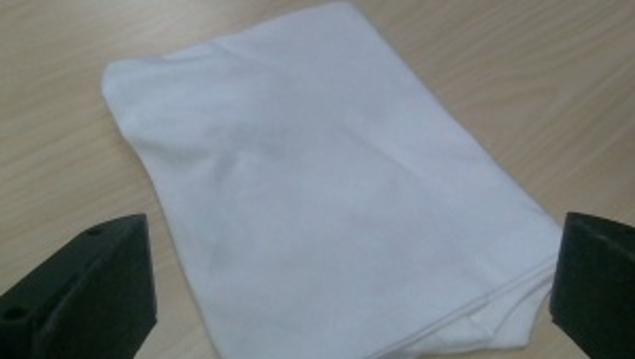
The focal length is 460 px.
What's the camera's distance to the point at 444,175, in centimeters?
24.9 centimetres.
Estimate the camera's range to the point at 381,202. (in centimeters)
23.6 centimetres.
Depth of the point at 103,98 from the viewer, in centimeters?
27.9 centimetres.
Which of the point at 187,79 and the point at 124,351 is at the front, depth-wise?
The point at 124,351.
